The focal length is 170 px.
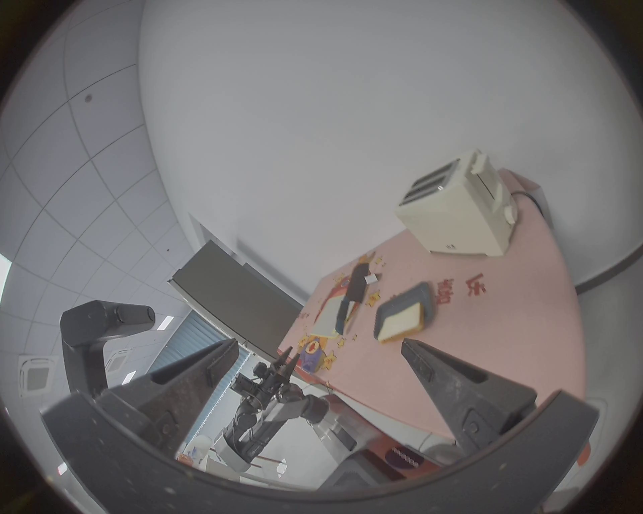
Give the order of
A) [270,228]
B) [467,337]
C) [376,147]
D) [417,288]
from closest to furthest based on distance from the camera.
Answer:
[467,337], [417,288], [376,147], [270,228]

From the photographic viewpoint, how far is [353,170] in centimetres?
57.9

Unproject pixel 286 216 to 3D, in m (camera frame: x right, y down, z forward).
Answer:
(-0.199, -0.228, 0.956)

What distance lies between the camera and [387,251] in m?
0.654

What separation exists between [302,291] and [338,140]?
1392 millimetres

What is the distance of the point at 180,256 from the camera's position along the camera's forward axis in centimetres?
293.7

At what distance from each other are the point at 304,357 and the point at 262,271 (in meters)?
1.361

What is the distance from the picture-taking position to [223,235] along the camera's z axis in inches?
66.84

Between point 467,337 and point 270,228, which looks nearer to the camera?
point 467,337

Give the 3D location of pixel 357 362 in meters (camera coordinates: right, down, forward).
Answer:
(0.089, 0.264, 0.387)

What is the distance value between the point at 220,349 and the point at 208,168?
1.320m

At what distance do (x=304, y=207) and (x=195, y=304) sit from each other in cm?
110.6

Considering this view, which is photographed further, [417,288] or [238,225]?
[238,225]

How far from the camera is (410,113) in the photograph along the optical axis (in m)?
0.354

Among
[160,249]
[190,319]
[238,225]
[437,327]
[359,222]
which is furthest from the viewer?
[190,319]

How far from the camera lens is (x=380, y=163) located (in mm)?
513

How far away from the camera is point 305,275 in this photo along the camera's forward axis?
139.0 cm

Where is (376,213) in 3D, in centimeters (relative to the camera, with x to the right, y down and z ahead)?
(21.8, -17.1, 66.5)

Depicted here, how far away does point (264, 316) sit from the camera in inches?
52.83

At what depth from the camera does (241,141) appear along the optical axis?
0.701 metres

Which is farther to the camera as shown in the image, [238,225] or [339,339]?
[238,225]

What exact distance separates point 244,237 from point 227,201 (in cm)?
37.6

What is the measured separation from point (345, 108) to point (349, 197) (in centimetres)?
33.0
